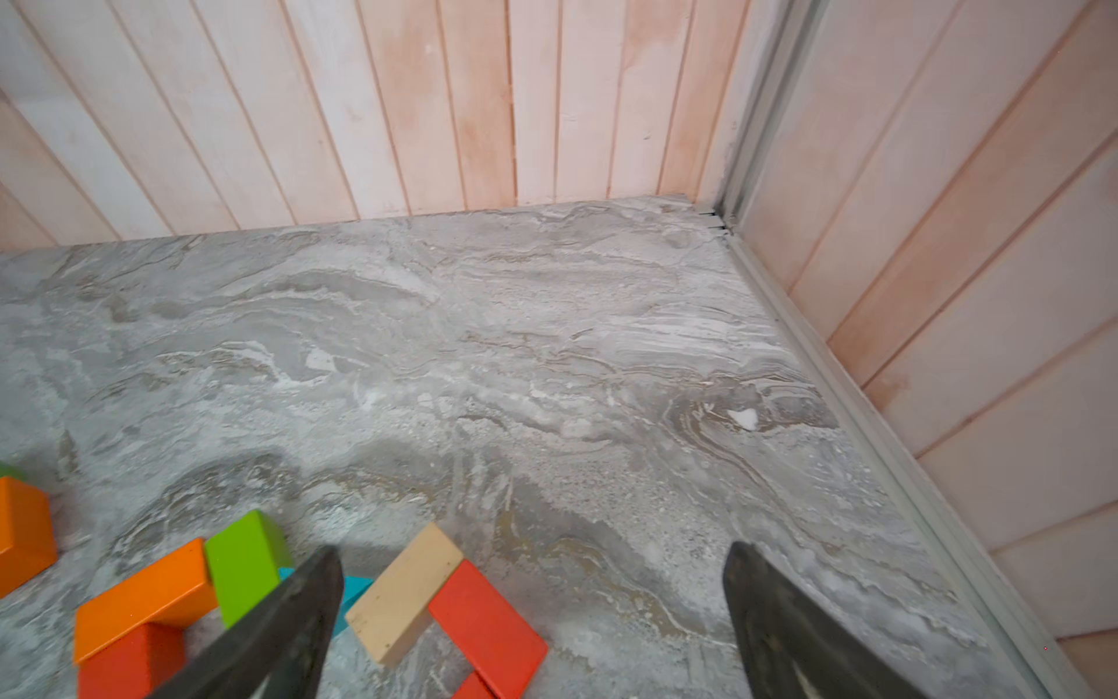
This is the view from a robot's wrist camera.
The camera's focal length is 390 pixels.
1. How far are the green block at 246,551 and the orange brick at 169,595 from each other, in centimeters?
3.9 cm.
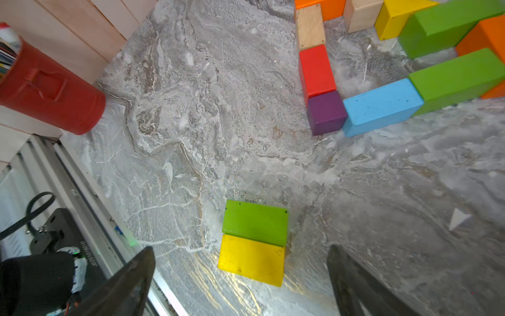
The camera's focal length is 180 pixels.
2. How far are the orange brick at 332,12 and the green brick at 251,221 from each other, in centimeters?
26.3 cm.
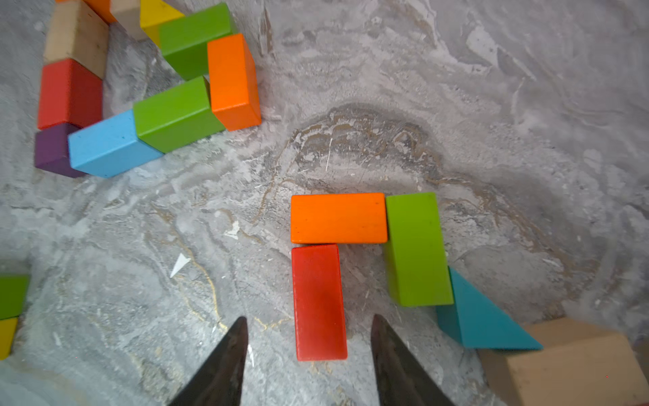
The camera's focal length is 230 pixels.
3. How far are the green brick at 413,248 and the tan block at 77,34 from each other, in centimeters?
32.4 cm.
